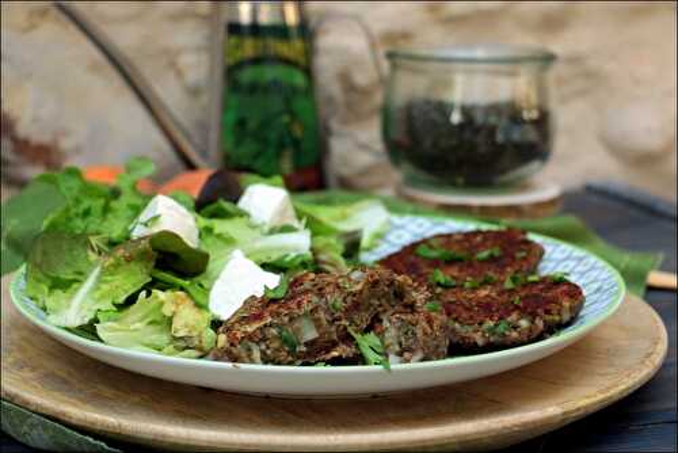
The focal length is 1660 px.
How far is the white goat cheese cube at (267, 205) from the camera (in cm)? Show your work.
Edges: (237, 204), (297, 218)
True span: about 3.0 cm
Span in the image = sqrt((297 - 237)^2 + (218 - 204)^2) = 62 px
Distance = focal length * true span / span in the image = 1660 * 3.0 / 62 = 80.3 cm
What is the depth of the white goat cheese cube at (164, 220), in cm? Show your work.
Edges: (130, 230), (199, 230)
True span: about 3.1 cm
Span in the image = 199 - 130 = 69 px
Distance = focal length * true span / span in the image = 1660 * 3.1 / 69 = 74.6 cm
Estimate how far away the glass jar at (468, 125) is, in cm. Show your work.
Edges: (382, 116), (552, 116)
True span: about 10.3 cm
Span in the image = 552 - 382 = 170 px
Distance = focal length * true span / span in the image = 1660 * 10.3 / 170 = 100.6 cm
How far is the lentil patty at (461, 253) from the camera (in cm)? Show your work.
Edges: (379, 264), (543, 249)
True span: about 7.7 cm
Span in the image = sqrt((543 - 379)^2 + (264 - 249)^2) = 165 px
Distance = focal length * true span / span in the image = 1660 * 7.7 / 165 = 77.5 cm
